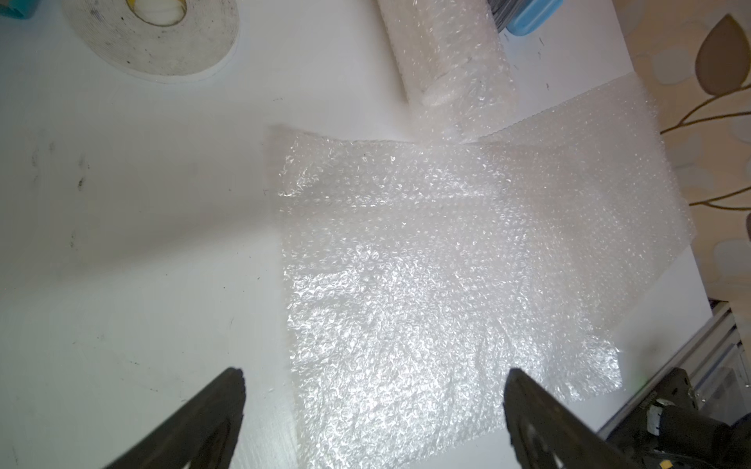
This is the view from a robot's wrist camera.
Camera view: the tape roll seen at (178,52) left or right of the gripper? left
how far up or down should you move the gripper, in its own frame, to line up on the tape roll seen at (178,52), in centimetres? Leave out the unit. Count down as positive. -11.5
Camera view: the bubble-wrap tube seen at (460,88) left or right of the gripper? right
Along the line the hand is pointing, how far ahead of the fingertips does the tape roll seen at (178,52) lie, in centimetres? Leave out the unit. 19.7
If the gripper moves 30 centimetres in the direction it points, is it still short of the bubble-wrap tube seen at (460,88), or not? No
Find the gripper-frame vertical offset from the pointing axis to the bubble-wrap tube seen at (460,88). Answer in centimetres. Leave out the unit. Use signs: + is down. -9.0
